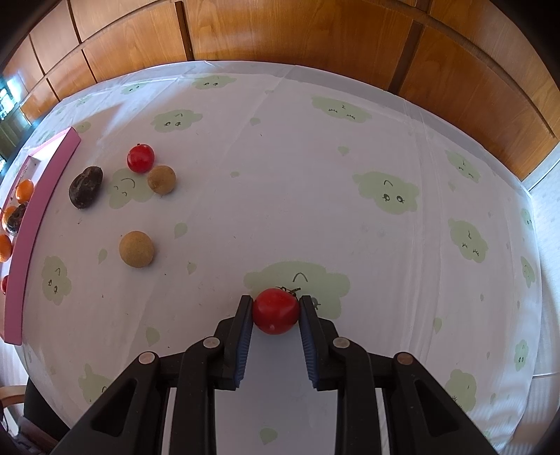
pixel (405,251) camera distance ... 14.6 cm
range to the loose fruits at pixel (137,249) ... 12.1 cm
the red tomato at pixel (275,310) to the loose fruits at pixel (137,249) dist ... 9.8 cm
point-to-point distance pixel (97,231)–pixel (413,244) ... 27.2 cm
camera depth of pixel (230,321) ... 9.5 cm
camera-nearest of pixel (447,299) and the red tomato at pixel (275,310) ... the red tomato at pixel (275,310)
